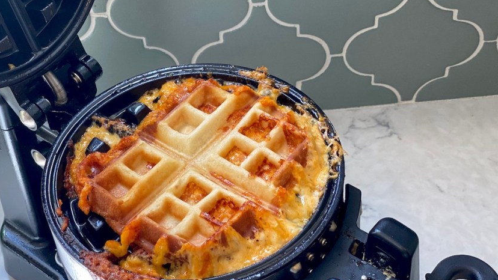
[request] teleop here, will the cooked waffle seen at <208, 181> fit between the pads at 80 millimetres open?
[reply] No
